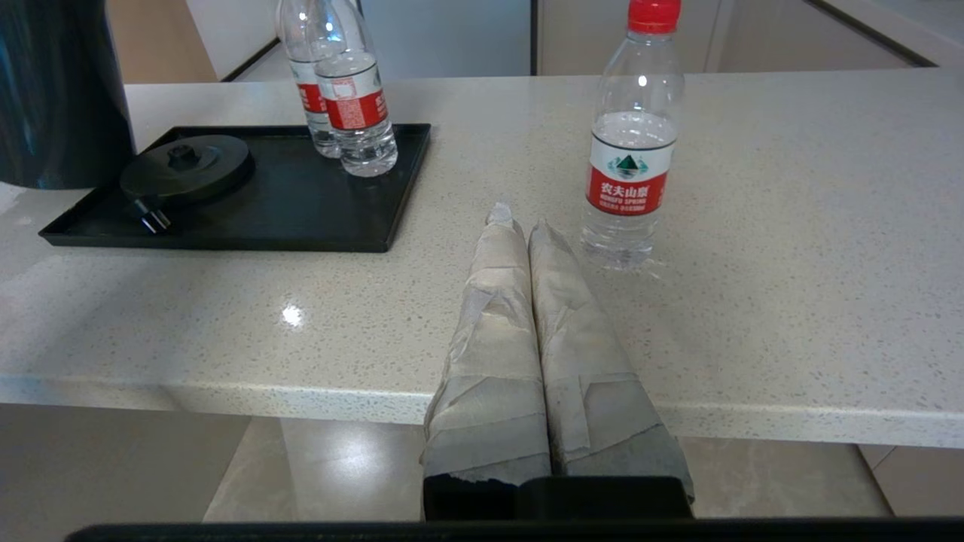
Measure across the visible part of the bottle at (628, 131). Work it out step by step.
Physical size ≈ 5.9 cm
Edges: (592, 127), (676, 138)
Apparent size = √((676 − 592)² + (138 − 127)²) = 85 px
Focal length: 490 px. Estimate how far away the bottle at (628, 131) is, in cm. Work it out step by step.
Depth = focal length × physical size / apparent size = 490 × 5.9 / 85 = 34.0 cm
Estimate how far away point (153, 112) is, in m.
0.732
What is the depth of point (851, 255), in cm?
41.9
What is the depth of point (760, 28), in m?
1.420
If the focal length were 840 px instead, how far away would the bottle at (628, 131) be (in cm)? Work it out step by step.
Depth = focal length × physical size / apparent size = 840 × 5.9 / 85 = 58.3 cm
